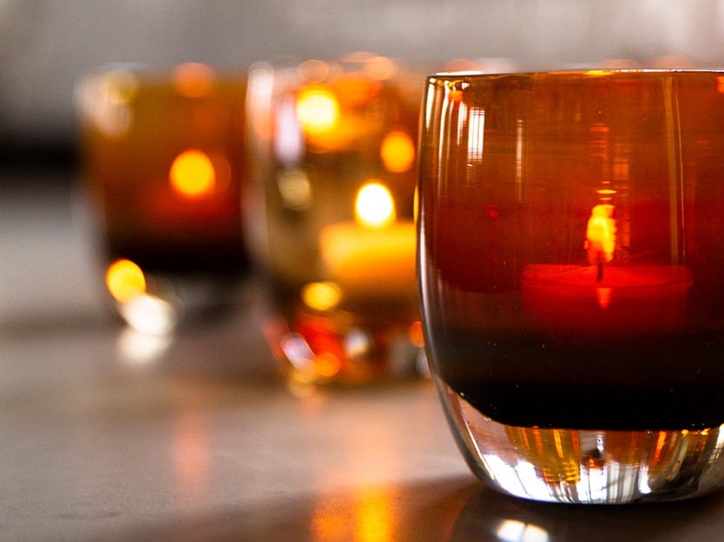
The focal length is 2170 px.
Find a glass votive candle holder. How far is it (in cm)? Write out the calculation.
Pixel: (606, 276)
Edge pixels: (602, 500), (606, 70)
Span in the image = √((606 − 602)² + (500 − 70)²) = 430 px
Actual span ≈ 9.4 cm
Distance = focal length × actual span ÷ span in the image = 2170 × 9.4 ÷ 430 = 47.4 cm
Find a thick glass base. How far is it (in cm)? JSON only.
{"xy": [602, 455], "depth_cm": 47.0}
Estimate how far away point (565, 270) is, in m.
0.467
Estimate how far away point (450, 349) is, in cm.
48.6
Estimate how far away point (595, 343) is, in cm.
46.7
